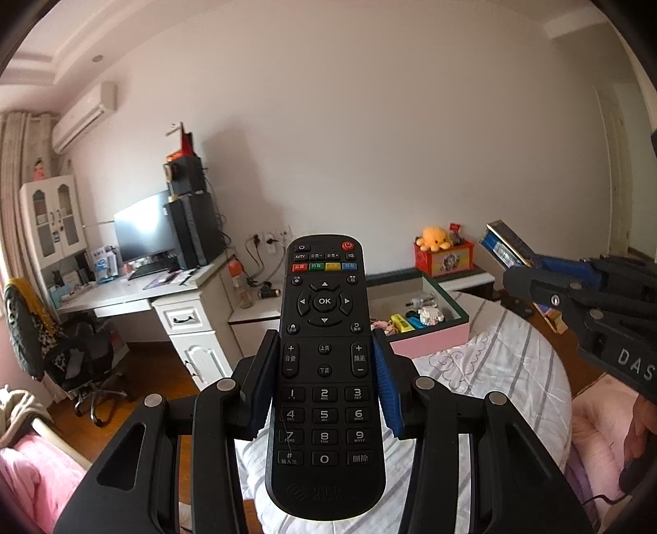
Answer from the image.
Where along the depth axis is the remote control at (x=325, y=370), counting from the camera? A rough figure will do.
4 in
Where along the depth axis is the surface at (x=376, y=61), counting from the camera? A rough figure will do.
44 in
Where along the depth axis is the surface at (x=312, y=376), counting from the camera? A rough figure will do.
4 in
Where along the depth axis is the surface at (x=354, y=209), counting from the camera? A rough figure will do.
56 in
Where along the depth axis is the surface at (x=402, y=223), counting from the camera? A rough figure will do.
57 in
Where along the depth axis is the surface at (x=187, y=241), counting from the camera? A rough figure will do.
44 in
